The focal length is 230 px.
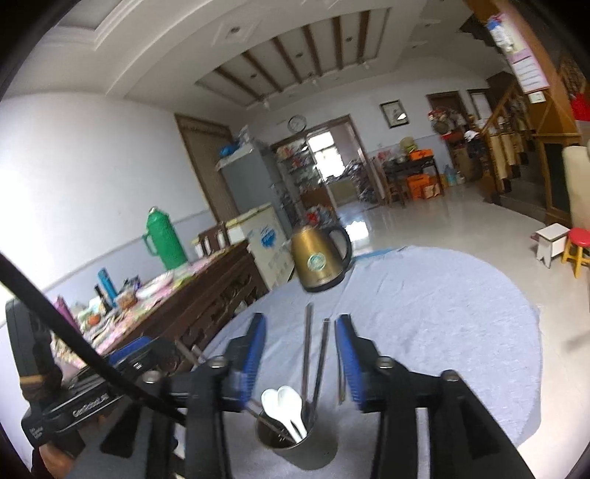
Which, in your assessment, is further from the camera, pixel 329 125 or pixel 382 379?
pixel 329 125

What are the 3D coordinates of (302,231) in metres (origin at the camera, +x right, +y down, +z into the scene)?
(0.012, -0.090, 0.716)

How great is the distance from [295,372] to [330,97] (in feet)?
16.32

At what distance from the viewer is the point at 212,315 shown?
75.4cm

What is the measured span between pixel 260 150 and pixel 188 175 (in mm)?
1098

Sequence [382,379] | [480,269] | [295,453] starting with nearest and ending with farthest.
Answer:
1. [382,379]
2. [295,453]
3. [480,269]

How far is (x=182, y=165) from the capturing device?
7.438 ft

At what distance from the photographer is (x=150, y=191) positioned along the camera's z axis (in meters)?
1.73

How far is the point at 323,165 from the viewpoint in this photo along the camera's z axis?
468.8 centimetres

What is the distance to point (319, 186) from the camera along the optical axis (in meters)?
4.66

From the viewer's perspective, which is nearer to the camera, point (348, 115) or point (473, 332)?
point (473, 332)

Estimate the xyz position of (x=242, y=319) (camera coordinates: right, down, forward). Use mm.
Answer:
(-200, 211, 764)

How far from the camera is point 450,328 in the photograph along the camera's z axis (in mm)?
350

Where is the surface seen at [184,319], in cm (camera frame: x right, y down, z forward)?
(-35.4, 18.6, 62.6)

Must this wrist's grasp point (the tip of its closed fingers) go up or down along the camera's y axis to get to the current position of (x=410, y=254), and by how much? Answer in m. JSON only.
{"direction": "up", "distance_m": 0.053}

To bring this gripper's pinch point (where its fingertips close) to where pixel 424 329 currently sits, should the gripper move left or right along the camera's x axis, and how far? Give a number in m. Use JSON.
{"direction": "right", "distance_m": 0.247}

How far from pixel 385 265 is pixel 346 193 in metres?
4.50

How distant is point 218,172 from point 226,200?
0.47 metres

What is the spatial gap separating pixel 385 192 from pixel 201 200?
351.3cm

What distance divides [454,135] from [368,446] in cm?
544.2

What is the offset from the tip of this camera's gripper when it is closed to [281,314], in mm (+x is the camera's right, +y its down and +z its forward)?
(-55, 134, 554)

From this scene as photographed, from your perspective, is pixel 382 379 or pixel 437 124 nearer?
pixel 382 379

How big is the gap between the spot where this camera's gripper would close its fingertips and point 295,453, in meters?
0.19

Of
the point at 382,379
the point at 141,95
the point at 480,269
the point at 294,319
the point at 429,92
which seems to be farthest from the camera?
the point at 429,92

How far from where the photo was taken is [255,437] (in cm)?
29.5

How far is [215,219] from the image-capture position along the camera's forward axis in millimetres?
2654

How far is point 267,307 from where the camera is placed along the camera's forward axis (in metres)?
0.77
